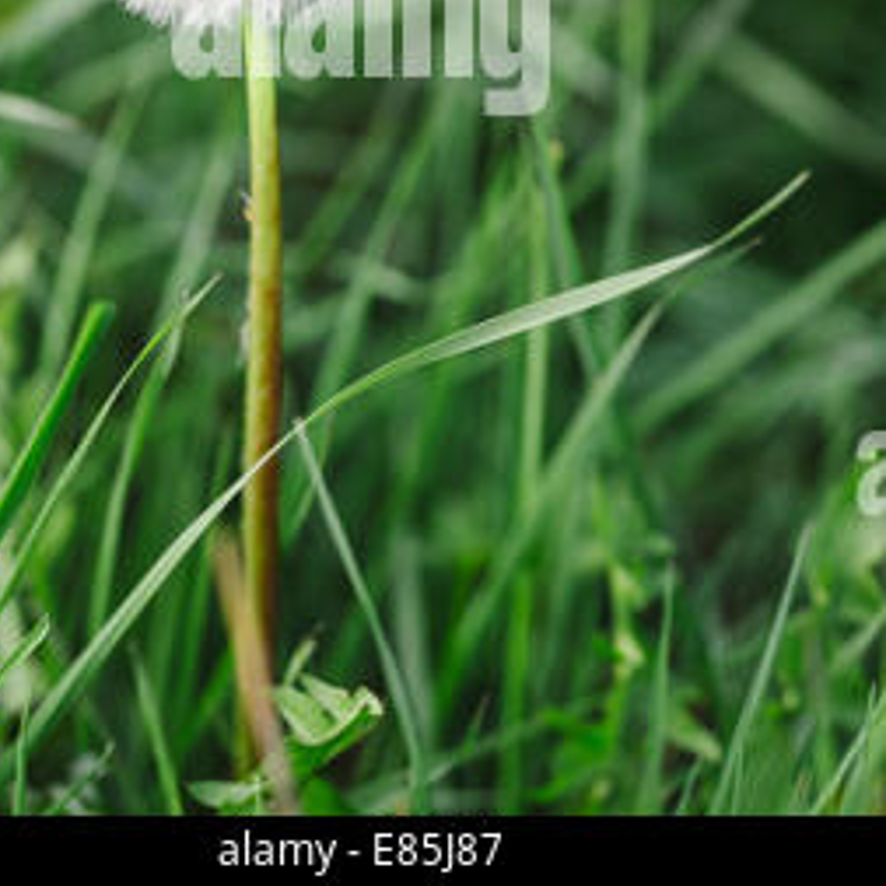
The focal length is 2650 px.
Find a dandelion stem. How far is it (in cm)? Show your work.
Position in the image: (264, 337)
Edges: (257, 22), (264, 667)
Size in the image = sqrt((264 - 257)^2 + (667 - 22)^2) = 645 px
Physical size ≈ 8.6 cm
Depth = focal length * physical size / size in the image = 2650 * 8.6 / 645 = 35.3 cm
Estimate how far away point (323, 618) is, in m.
0.44
